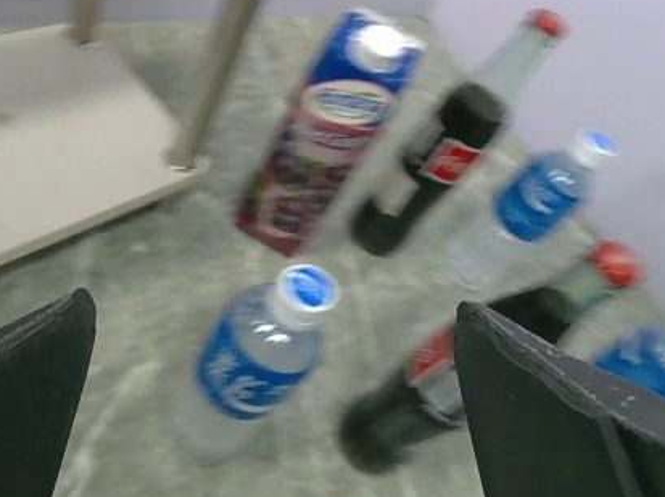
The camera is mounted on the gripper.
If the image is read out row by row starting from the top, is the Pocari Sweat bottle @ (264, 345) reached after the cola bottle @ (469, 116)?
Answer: yes
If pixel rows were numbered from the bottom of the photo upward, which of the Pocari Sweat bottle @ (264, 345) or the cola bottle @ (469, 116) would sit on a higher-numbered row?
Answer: the cola bottle
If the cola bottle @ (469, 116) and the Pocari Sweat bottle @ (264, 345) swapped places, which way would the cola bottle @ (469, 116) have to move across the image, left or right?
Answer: left
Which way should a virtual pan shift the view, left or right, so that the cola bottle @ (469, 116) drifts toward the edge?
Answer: left
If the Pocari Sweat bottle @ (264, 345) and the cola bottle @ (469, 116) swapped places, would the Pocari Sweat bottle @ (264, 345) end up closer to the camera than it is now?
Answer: no
